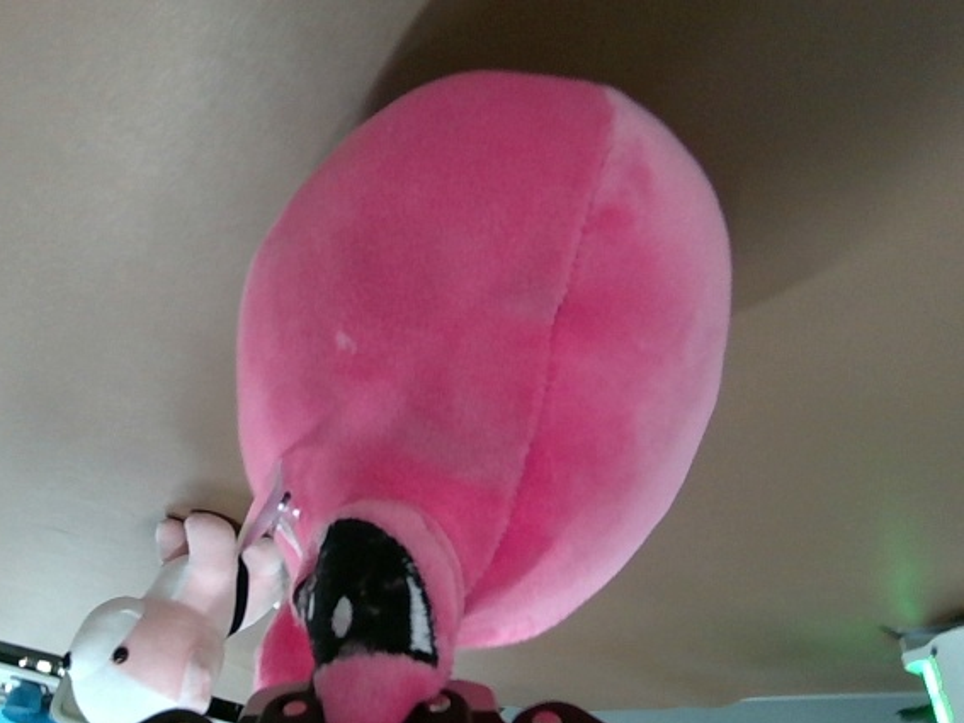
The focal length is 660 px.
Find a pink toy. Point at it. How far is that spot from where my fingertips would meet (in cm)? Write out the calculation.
Where the fingertips would meet: at (380, 650), depth ≈ 16.4 cm
Pink toy: at (485, 305), depth ≈ 14.8 cm
Forward = object depth − fingertip depth = 14.8 − 16.4 = -1.6 cm
Right of the fingertips ≈ 2.5 cm
Down from the fingertips ≈ -8.3 cm
Distance = √(forward² + right² + down²) = √((-1.6)² + 2.5² + (-8.3)²) = 8.8 cm
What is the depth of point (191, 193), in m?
0.26
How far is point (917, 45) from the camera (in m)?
0.17
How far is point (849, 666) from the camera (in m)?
0.60
